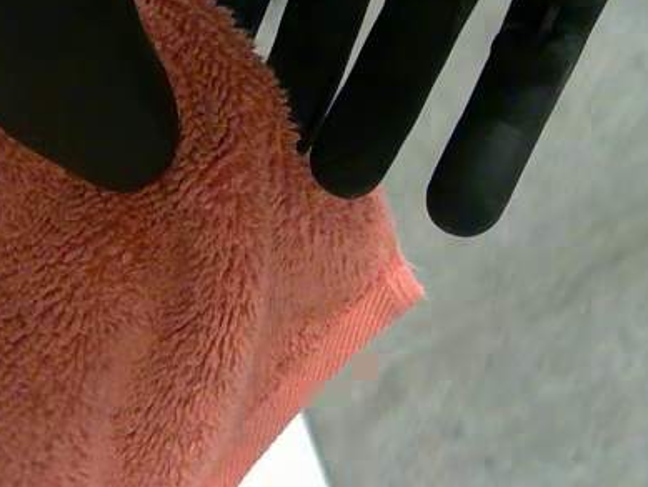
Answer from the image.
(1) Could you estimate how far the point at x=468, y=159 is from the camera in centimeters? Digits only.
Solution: 12.7
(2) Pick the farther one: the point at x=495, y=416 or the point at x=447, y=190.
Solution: point at x=495, y=416
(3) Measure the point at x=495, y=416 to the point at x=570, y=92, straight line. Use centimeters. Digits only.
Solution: 33.7
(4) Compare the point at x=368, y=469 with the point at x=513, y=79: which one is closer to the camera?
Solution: point at x=513, y=79
